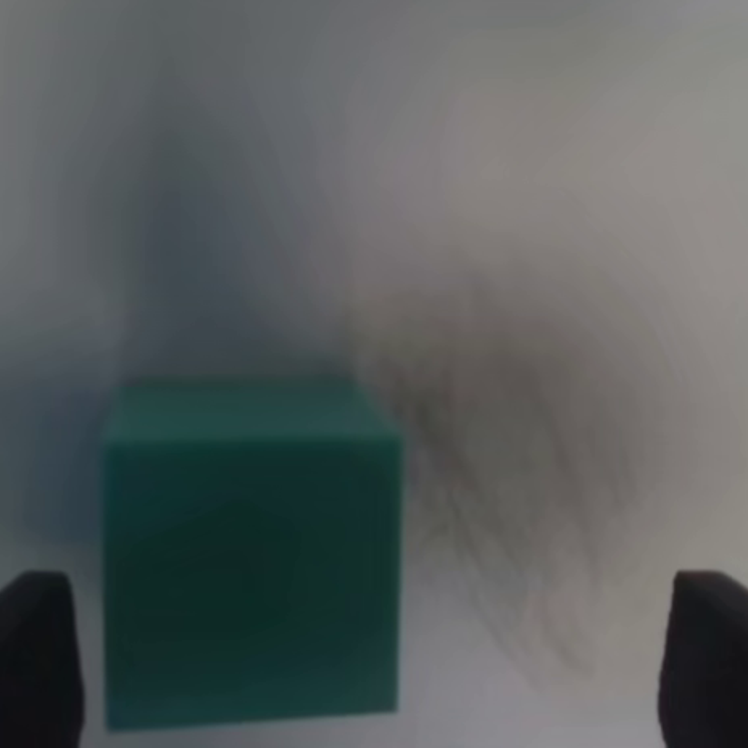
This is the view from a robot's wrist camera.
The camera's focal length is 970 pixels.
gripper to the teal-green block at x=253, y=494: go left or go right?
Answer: left
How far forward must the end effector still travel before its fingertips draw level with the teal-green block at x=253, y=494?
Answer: about 11 mm
